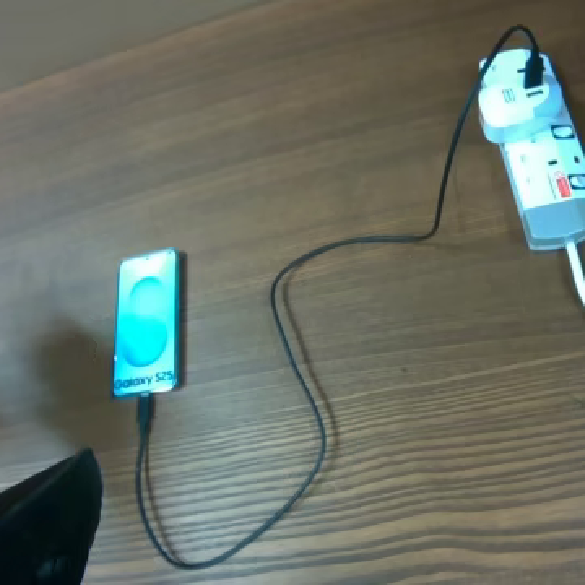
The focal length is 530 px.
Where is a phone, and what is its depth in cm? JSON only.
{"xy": [145, 372], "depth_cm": 50.1}
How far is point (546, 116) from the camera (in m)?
0.457
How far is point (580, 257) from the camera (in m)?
0.454
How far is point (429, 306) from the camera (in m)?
0.468
